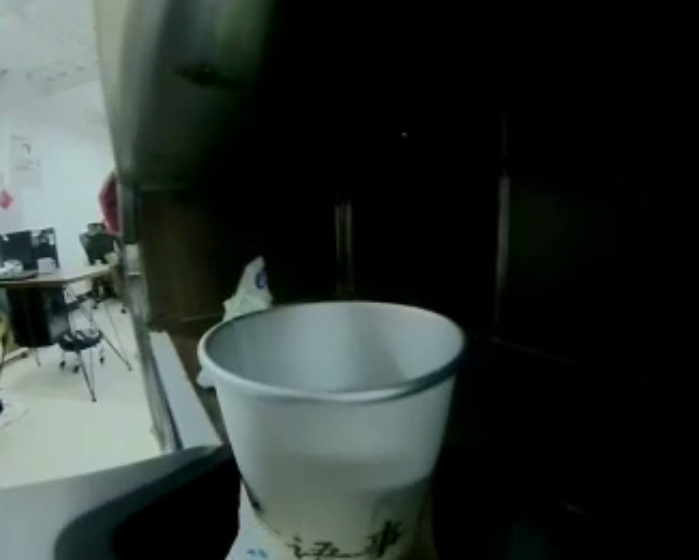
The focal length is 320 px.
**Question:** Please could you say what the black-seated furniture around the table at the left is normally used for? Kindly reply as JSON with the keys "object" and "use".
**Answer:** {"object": "chair", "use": "sitting on"}

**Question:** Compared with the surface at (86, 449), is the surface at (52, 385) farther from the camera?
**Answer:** yep

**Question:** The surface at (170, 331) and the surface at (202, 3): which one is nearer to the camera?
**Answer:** the surface at (202, 3)

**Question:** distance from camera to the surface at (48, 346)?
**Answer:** roughly 207.7 cm

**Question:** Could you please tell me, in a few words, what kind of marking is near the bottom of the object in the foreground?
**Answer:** Dark, brush-style written characters

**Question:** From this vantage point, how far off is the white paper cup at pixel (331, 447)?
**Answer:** roughly 6.2 cm

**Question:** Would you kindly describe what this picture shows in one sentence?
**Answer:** A white paper cup stands in the foreground of a dark, enclosed space, with a bright room containing a table and chairs visible on the left.

